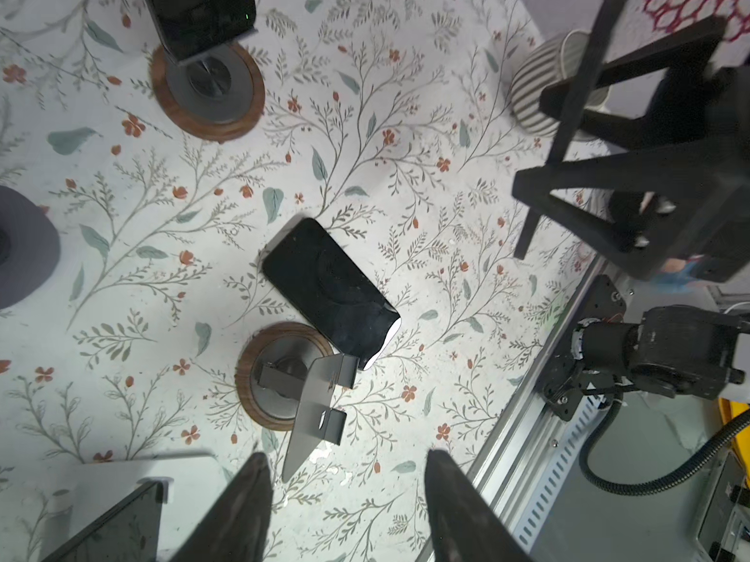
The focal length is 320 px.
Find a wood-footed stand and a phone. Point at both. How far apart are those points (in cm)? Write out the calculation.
Wood-footed stand: pixel (214, 132), depth: about 28.9 cm
Phone: pixel (307, 266), depth: about 31.1 cm
Gap across the image: about 13.6 cm
Depth gap = 31.1 - 28.9 = 2.2 cm
Distance = sqrt(gap across the image^2 + depth gap^2) = sqrt(13.6^2 + 2.2^2) = 13.8 cm
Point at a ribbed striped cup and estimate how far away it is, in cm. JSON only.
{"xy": [555, 59], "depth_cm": 35.9}
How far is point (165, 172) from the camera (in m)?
0.279
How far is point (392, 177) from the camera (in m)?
0.359
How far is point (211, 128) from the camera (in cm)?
28.8
